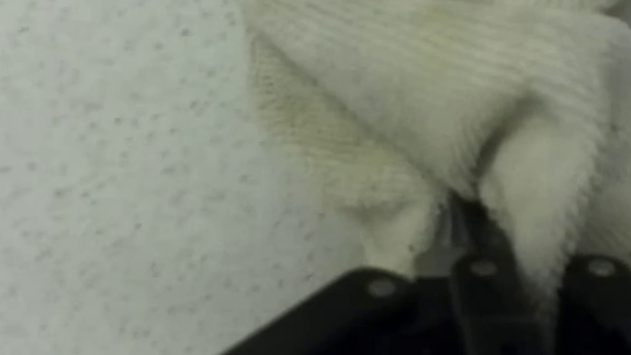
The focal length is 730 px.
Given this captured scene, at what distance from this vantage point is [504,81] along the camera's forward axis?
0.432 ft

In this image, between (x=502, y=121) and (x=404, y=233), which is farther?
(x=404, y=233)

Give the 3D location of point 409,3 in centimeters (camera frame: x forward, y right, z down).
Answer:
(14.3, 1.9, -3.5)

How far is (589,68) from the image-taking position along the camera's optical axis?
130 mm

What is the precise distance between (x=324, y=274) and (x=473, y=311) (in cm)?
10.1

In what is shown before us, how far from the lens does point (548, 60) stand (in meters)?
0.130

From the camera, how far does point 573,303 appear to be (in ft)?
0.397

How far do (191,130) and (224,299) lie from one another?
50 mm

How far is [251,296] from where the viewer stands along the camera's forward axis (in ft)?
0.692

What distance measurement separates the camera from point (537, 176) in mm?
134

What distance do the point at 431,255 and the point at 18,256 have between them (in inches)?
4.54

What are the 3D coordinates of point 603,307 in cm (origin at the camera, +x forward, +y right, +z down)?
(11.4, 4.5, 2.0)

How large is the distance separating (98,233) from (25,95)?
0.041 metres

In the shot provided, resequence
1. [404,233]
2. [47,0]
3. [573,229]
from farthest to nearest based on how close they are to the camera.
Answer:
[47,0]
[404,233]
[573,229]

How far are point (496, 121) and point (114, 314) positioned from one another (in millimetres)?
127

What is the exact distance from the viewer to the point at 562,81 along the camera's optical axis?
12.9 centimetres

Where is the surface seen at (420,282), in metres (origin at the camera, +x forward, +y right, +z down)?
(0.131, 0.019, 0.019)

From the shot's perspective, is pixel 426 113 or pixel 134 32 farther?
pixel 134 32

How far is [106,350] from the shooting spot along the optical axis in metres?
0.213

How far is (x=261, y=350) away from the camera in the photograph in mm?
106

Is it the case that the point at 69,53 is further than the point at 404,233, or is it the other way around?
the point at 69,53

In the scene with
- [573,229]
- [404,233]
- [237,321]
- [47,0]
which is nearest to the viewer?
[573,229]

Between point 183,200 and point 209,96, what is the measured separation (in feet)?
0.098
